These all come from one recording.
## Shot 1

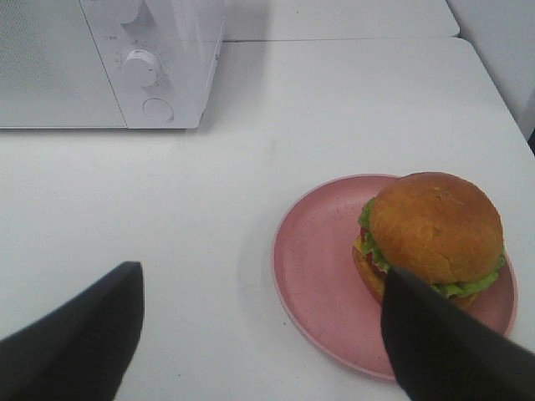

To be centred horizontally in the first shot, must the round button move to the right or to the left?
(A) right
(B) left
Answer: (A) right
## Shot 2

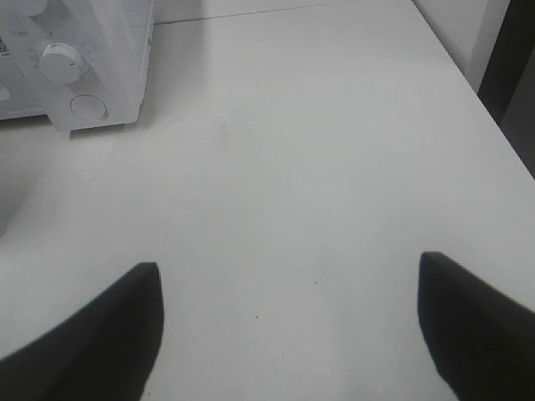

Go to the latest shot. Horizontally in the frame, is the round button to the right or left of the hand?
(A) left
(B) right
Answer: (A) left
